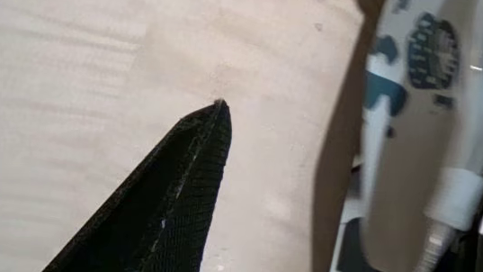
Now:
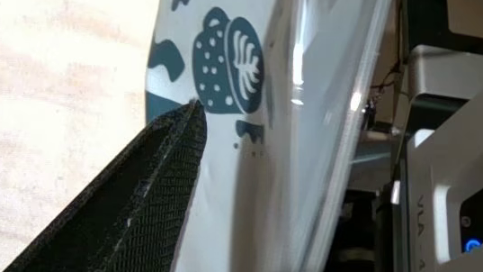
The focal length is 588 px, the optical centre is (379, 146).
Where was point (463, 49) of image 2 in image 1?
out of view
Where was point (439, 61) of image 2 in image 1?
out of view
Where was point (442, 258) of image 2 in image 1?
out of view
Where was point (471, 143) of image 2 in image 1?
out of view
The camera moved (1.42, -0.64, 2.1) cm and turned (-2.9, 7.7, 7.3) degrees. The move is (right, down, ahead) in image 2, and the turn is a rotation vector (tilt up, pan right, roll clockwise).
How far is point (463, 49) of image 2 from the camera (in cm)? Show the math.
Same point in image 1: out of view, so can't triangulate
Depth by eye ~ 56.8 cm
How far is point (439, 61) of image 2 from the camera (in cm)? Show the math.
Same point in image 1: out of view, so can't triangulate
Depth by eye ~ 54.5 cm
